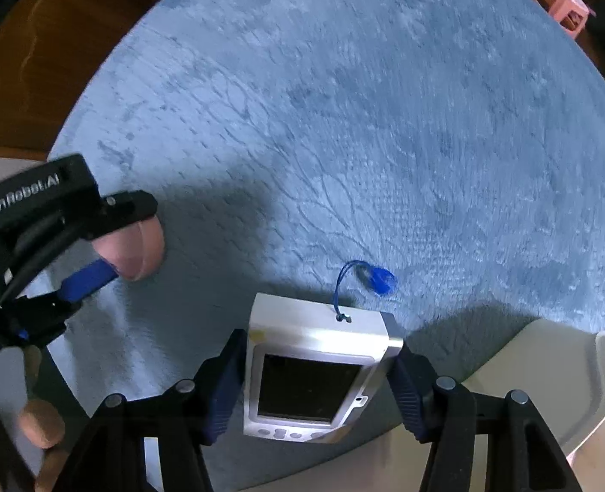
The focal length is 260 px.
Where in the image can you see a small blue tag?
(381, 280)

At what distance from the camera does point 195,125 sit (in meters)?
0.156

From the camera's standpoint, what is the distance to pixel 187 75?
15.6cm

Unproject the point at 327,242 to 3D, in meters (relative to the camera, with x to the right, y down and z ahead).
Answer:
(0.013, -0.002, 0.142)

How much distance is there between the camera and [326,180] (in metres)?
0.140

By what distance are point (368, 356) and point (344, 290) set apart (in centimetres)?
5.4

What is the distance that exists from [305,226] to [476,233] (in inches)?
3.78

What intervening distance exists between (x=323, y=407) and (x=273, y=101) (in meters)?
0.167

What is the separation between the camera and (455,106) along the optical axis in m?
0.120

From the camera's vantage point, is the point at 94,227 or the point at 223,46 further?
the point at 223,46

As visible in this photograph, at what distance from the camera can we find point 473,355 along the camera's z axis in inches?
4.98

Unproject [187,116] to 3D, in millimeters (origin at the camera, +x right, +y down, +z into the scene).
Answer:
(-81, -91, 157)

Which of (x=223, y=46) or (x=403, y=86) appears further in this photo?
(x=223, y=46)

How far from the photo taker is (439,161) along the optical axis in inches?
4.94

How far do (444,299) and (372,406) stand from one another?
3.21 inches

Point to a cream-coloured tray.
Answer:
[569,390]

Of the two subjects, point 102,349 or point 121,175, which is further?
point 102,349

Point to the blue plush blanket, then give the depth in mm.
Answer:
(398, 132), 129 mm

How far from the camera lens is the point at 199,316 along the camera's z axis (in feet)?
0.539

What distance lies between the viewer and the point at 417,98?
125 millimetres
